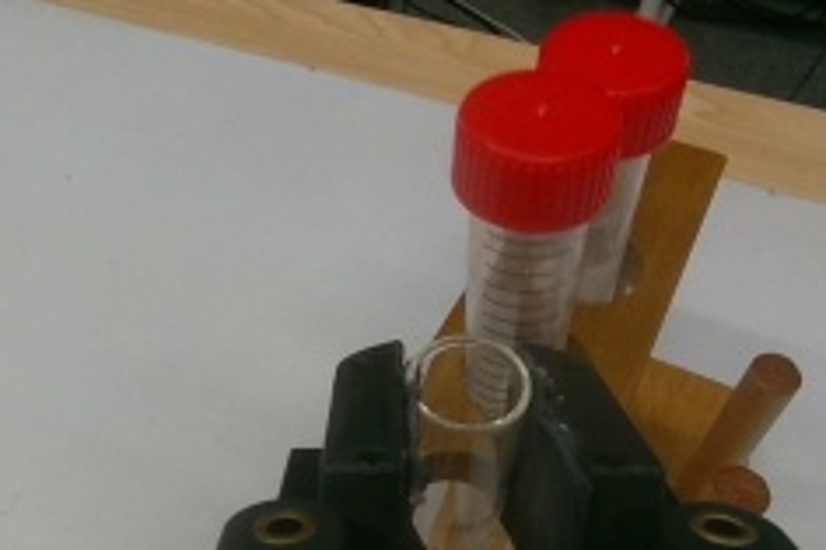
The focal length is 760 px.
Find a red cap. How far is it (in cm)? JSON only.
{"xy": [537, 120], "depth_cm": 9.3}
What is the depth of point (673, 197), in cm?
15.3
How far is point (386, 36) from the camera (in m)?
0.398
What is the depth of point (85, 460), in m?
0.218
